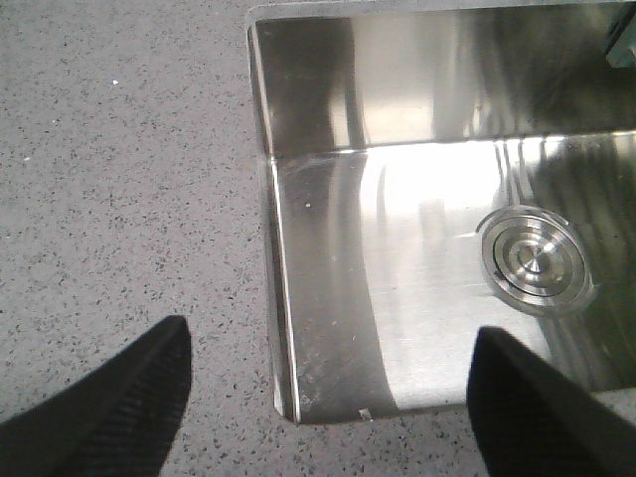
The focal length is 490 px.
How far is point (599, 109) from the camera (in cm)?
58.3
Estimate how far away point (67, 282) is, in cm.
28.8
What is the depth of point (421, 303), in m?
0.483
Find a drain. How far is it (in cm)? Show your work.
Pixel: (538, 270)
Edge pixels: (521, 206), (548, 314)
Size in pixels = sqrt((548 - 521)^2 + (314 - 206)^2) = 111 px
Actual size ≈ 12.5 cm
Distance = focal length * actual size / size in pixels = 490 * 12.5 / 111 = 55.2 cm
